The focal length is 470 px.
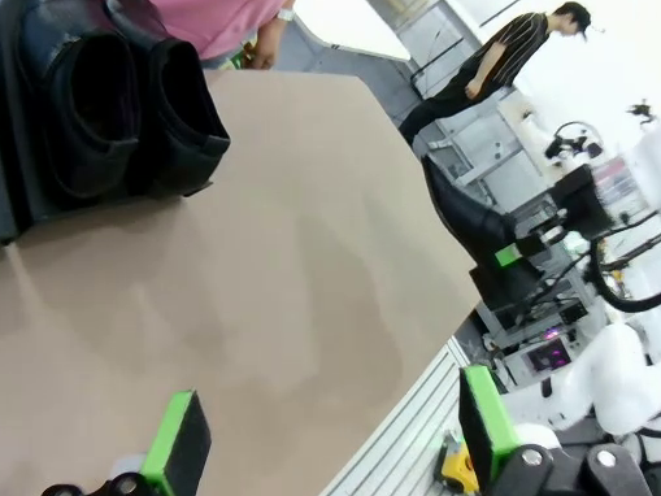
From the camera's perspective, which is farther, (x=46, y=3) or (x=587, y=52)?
(x=587, y=52)

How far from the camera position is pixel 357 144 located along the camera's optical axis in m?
0.934

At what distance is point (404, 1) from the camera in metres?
4.273

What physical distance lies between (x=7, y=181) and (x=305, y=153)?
0.508 metres

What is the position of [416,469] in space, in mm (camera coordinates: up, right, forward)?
(-409, 160, 800)

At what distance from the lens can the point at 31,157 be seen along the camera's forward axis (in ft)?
1.168

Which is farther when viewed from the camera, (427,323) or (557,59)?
(557,59)

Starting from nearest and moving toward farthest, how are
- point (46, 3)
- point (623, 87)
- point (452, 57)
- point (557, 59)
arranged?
point (46, 3)
point (623, 87)
point (557, 59)
point (452, 57)

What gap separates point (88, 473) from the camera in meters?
0.336

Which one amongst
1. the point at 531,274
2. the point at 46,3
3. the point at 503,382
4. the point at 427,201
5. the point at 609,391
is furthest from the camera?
the point at 503,382

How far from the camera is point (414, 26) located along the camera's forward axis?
4.381m

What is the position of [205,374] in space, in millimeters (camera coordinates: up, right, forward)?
(-132, -130, 469)

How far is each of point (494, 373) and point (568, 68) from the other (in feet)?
8.726

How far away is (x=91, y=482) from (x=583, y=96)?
421.2cm

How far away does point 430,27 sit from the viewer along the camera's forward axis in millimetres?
4288

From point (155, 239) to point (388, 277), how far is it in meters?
0.409

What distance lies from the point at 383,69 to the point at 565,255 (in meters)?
2.824

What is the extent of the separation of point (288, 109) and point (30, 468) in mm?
689

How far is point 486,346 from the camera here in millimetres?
2801

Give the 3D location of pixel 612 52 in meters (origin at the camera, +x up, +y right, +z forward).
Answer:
(1.655, 2.372, 3.252)

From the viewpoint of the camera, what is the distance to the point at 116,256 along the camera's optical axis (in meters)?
0.460

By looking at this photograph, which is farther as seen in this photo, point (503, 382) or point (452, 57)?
point (452, 57)

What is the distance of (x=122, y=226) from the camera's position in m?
0.482
